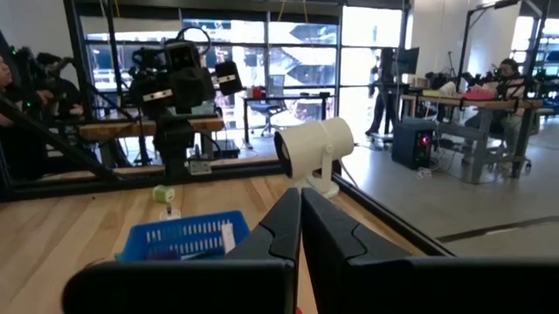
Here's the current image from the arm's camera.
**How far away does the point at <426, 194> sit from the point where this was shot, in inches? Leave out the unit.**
101.1

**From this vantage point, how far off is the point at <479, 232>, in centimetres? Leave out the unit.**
196.8

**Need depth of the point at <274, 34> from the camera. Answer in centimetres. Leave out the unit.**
410.2

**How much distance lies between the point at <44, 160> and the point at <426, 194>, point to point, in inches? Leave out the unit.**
110.6

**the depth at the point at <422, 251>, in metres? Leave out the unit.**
0.421

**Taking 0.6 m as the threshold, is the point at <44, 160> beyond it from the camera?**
yes

